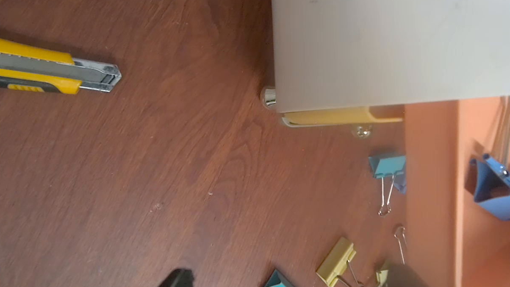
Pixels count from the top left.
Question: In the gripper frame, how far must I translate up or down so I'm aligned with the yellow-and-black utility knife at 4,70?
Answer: 27 millimetres up

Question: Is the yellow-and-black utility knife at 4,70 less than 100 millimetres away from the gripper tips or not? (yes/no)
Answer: No

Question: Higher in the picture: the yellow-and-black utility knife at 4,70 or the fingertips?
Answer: The yellow-and-black utility knife at 4,70

